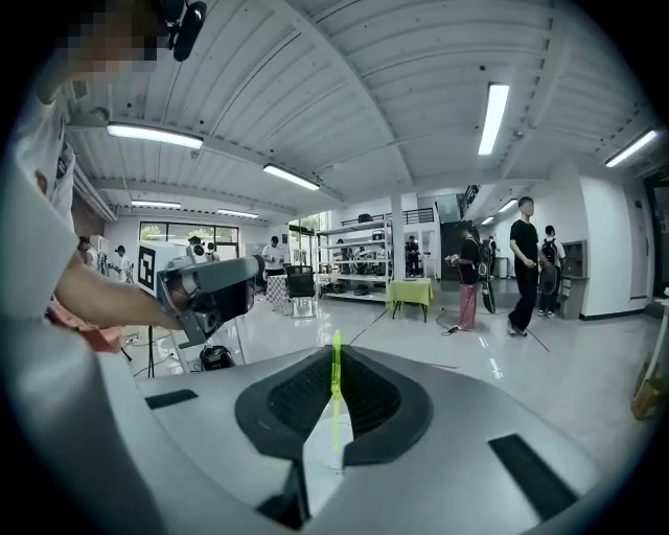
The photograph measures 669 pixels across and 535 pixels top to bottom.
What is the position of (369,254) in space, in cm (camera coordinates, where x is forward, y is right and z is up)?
(365.4, 76.4, 32.0)

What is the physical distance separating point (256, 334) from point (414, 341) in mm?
2359

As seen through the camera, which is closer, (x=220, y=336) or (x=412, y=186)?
(x=220, y=336)

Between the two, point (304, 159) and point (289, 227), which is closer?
point (304, 159)

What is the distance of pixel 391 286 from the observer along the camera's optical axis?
8.699 feet

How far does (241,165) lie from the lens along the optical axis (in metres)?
2.38

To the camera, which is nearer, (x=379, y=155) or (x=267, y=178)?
(x=379, y=155)

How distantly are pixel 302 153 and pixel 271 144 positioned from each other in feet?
1.79

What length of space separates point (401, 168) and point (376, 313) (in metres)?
2.82

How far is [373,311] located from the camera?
3167 millimetres

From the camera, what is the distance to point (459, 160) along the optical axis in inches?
87.32

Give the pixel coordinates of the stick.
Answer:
(336, 389)

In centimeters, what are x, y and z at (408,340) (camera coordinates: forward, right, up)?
(195.3, 97.7, -99.1)

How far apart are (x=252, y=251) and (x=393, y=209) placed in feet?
16.96

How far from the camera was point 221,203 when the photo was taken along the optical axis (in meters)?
3.71

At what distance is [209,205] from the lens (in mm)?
3709

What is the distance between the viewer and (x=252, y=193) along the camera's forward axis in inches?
141.73

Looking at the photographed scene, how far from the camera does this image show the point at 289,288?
288.8cm
